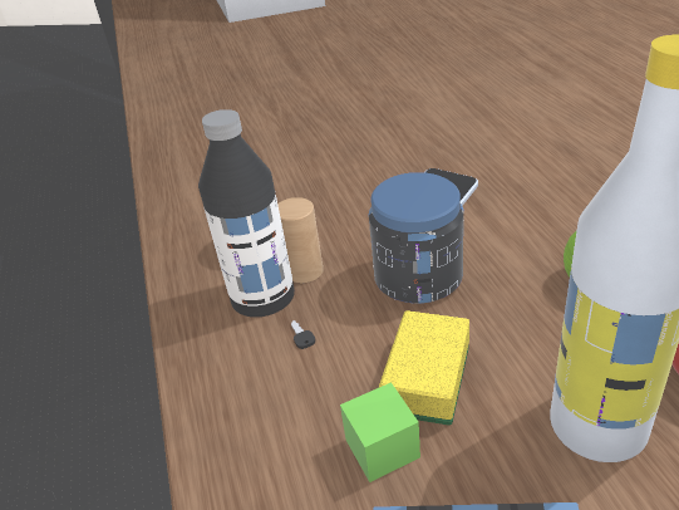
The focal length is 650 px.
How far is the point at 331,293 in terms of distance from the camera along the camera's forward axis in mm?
654

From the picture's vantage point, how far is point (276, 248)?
60.6 centimetres

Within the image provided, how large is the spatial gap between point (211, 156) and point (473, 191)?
1.130 feet

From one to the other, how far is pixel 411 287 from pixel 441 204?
0.08 m

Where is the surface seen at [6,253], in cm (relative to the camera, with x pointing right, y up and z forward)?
(-100.8, 0.6, 208.6)

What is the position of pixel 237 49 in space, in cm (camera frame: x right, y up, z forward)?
(-18.4, 37.5, 121.6)

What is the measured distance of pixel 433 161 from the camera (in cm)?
83.6

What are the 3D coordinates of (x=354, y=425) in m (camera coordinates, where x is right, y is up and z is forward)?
(0.011, -0.123, 0.472)

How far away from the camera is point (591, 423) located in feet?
1.48

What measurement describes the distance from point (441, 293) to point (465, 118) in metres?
0.39

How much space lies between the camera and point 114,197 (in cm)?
228.2

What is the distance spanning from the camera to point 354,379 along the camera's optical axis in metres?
0.56

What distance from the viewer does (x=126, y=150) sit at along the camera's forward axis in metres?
2.55

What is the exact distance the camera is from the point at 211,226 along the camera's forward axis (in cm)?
58.9

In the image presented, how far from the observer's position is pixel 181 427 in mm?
544
